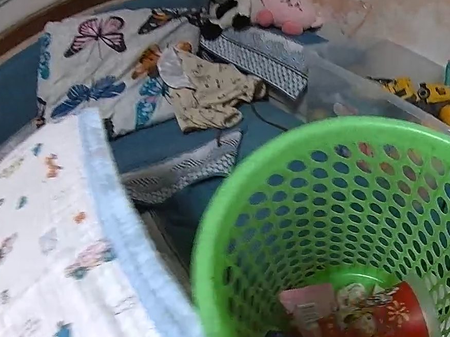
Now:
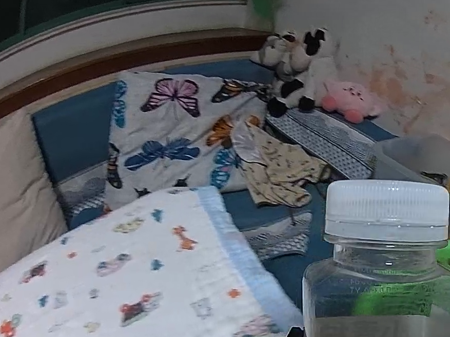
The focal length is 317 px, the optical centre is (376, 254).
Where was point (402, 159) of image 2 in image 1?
[343, 63]
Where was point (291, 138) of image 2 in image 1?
[225, 59]
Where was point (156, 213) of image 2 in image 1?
[37, 147]
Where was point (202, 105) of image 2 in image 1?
[128, 38]
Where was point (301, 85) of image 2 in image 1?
[236, 3]
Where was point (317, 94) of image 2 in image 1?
[252, 10]
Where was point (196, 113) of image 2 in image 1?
[122, 48]
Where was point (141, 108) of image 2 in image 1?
[65, 54]
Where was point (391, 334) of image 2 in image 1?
moved
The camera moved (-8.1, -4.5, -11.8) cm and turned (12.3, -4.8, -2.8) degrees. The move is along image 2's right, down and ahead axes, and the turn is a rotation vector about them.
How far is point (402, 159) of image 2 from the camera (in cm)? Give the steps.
In image 1: (343, 63)
Lens distortion: too large to triangulate
Depth ≈ 93.5 cm
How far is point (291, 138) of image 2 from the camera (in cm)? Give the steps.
In image 1: (225, 59)
Lens distortion: too large to triangulate
Depth ≈ 108.1 cm
